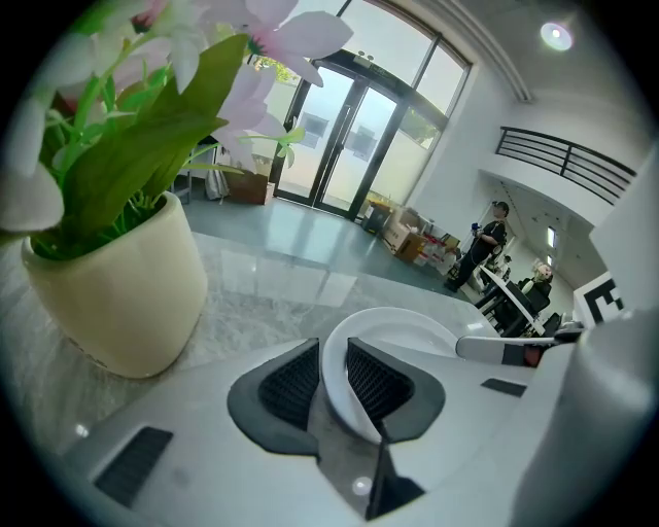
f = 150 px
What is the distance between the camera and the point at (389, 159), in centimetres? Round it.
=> 239 cm
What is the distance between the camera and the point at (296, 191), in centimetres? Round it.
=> 246 cm
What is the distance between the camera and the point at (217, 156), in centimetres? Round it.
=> 183 cm
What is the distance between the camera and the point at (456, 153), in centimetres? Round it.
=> 208 cm
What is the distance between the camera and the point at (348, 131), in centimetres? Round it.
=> 201 cm
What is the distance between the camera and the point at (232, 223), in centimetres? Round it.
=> 144 cm
